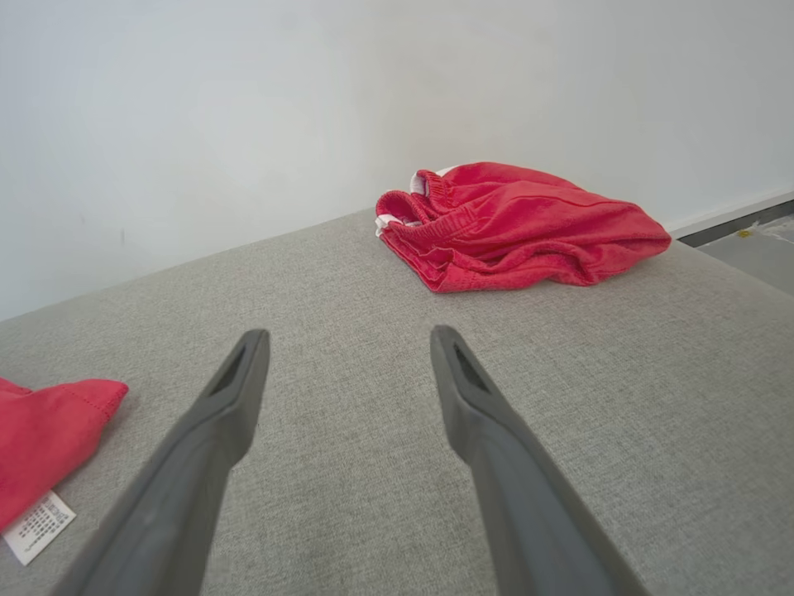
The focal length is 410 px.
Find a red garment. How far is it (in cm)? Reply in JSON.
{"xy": [521, 223], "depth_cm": 25.9}
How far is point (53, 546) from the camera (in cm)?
17.1
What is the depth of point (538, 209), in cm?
26.1
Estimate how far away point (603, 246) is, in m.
0.249
